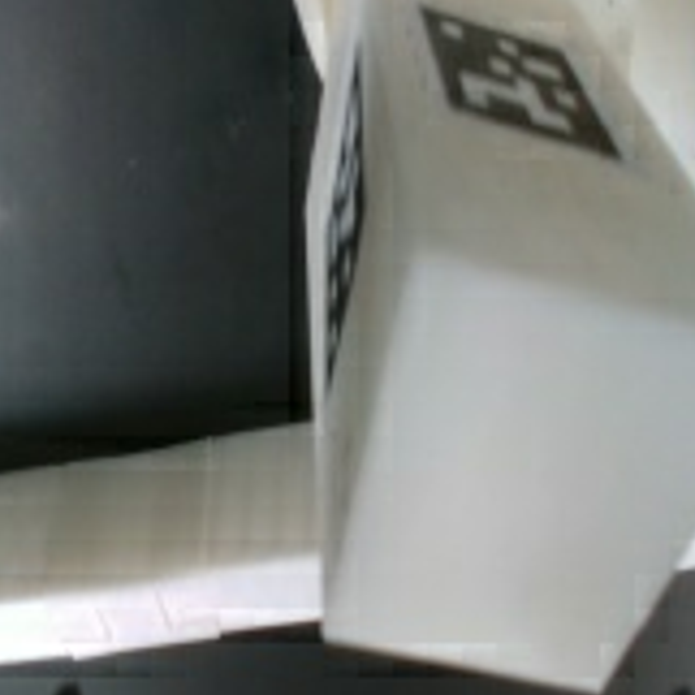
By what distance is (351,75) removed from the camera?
93mm

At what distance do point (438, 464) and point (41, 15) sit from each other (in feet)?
0.451

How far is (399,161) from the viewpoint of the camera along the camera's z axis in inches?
2.40

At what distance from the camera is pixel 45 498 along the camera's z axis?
22.7cm

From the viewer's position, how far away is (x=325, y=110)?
11.9 centimetres

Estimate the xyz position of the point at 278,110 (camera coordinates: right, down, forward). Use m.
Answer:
(-0.018, -0.034, 0.175)

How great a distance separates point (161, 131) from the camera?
0.177 m

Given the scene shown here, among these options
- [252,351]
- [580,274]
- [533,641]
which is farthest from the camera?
[252,351]

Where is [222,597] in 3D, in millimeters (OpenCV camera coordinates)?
(-39, 44, 210)

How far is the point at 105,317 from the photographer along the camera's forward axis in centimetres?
20.4

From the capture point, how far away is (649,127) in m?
0.084

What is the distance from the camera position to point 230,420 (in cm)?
22.3

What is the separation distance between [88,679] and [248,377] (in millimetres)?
135

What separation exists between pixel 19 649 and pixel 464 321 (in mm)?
211

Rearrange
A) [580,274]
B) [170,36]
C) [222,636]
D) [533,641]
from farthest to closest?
1. [222,636]
2. [170,36]
3. [533,641]
4. [580,274]

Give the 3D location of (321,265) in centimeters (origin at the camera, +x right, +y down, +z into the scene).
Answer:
(-0.4, -0.7, 11.0)

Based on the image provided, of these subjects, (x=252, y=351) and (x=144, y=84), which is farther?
(x=252, y=351)

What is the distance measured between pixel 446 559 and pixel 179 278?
5.56 inches

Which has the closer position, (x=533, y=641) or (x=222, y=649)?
(x=533, y=641)

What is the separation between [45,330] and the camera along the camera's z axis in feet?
0.674

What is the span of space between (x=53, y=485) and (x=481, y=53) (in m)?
0.191

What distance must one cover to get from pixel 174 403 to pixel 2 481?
2.59 inches

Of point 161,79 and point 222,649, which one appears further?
point 222,649
